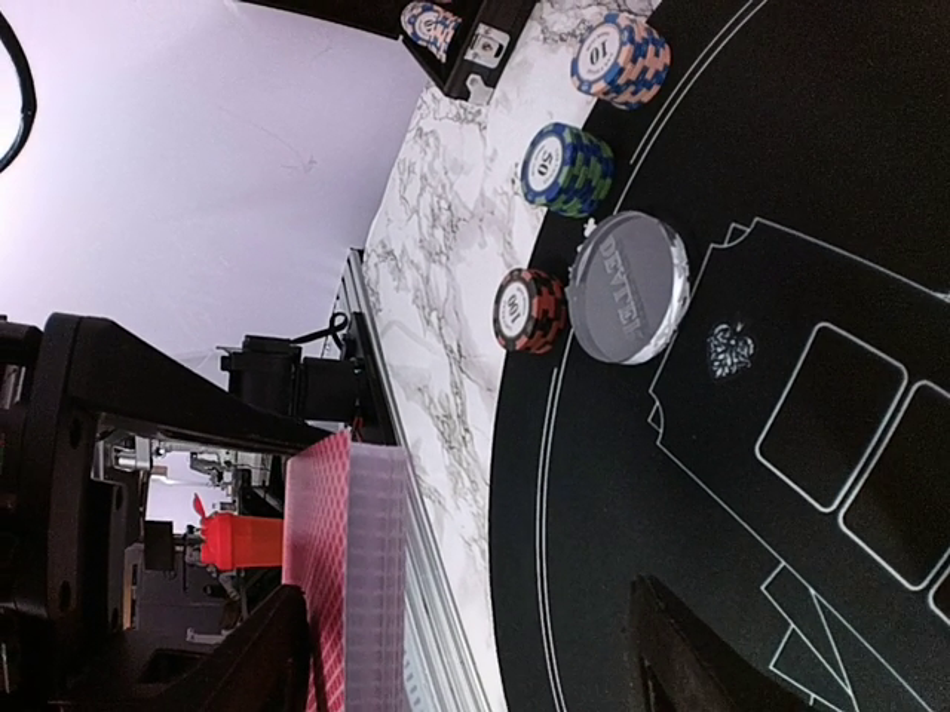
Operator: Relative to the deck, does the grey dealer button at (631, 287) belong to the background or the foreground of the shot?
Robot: the background
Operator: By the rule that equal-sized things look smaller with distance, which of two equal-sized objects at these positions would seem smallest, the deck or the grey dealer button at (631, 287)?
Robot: the grey dealer button
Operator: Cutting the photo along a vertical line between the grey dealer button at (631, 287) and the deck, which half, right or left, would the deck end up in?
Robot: left
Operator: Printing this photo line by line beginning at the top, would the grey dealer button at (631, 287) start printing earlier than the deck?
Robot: yes
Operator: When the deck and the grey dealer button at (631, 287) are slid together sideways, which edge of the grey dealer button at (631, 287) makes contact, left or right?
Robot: left
